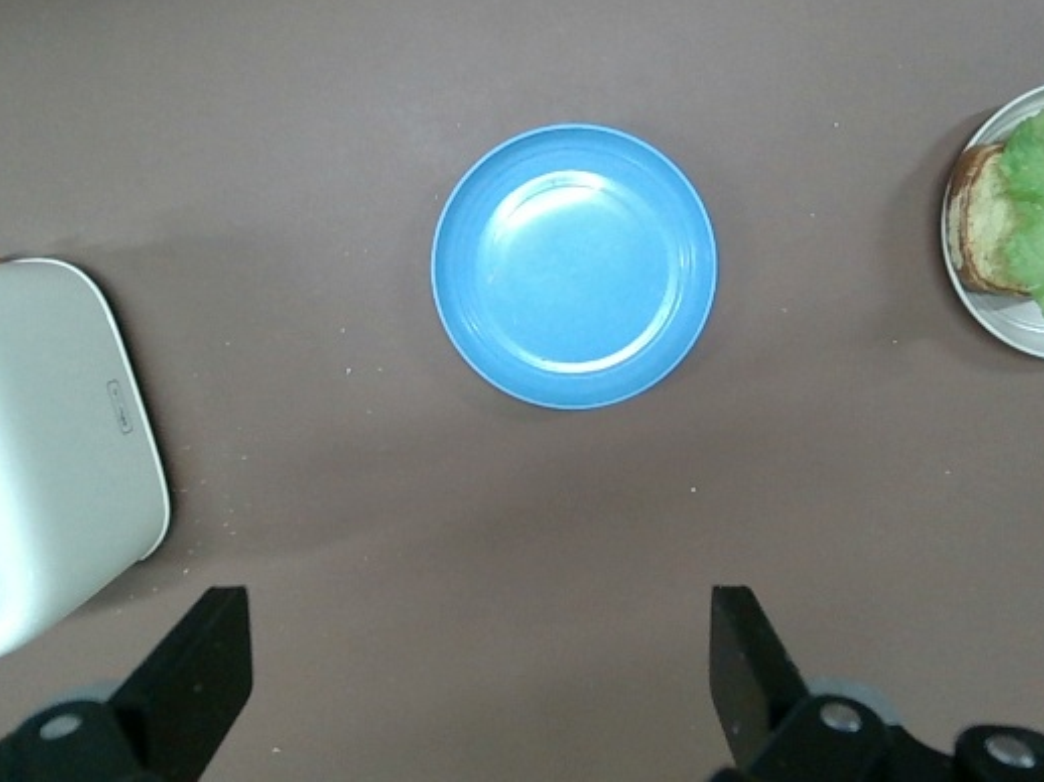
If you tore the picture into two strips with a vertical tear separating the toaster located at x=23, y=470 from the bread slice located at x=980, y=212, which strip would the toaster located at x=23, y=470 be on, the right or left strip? left
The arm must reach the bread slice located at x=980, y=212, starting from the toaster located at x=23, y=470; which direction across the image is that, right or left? right
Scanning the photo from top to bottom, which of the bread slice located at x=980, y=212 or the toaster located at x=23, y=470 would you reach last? the toaster
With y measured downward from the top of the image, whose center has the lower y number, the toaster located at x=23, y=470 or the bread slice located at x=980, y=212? the bread slice
